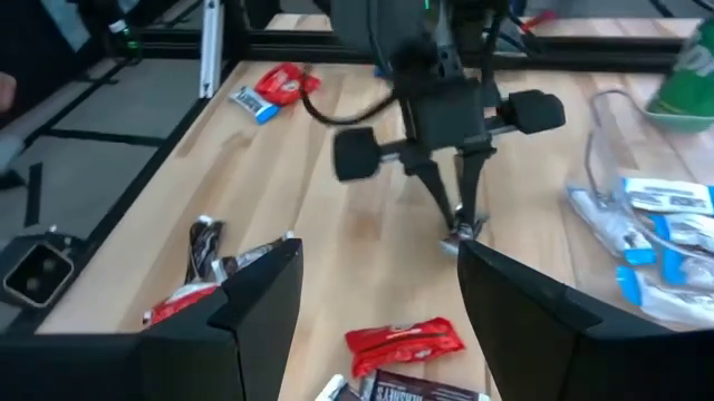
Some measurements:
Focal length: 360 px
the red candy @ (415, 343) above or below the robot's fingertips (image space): below
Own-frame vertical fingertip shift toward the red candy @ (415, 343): down
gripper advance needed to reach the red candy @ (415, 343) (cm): 10.9
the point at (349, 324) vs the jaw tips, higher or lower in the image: lower
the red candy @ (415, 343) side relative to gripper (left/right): right
